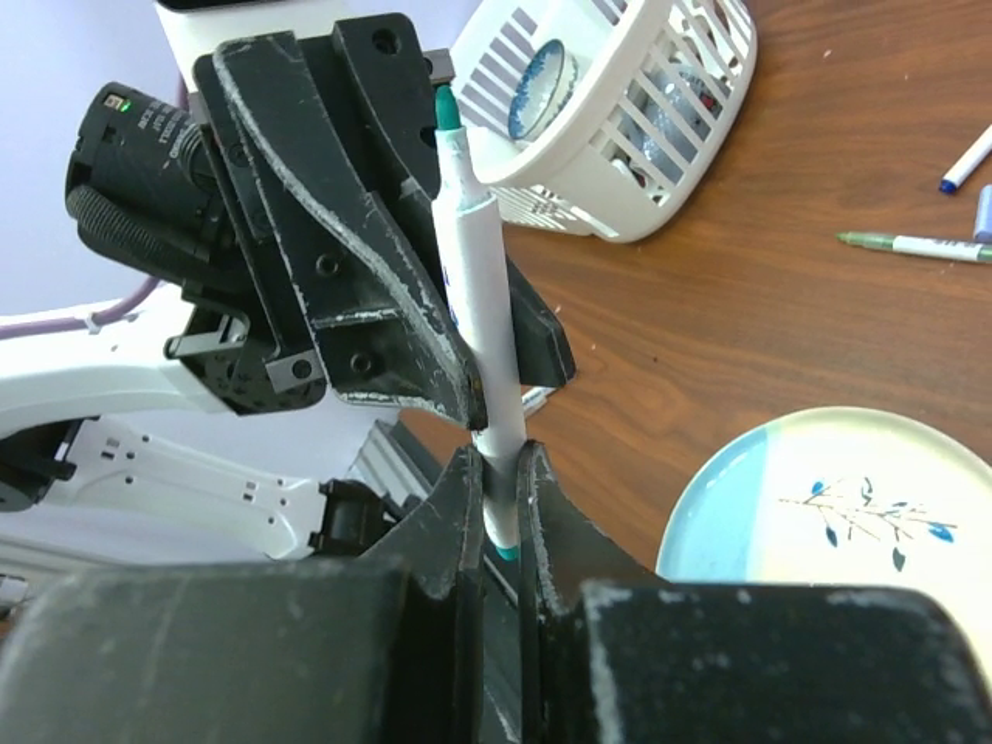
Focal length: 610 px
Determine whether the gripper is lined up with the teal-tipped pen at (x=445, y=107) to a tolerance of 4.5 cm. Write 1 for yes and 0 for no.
0
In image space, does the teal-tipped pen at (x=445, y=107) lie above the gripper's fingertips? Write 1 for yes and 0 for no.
1
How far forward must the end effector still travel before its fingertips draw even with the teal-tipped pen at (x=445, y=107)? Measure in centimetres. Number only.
2.5
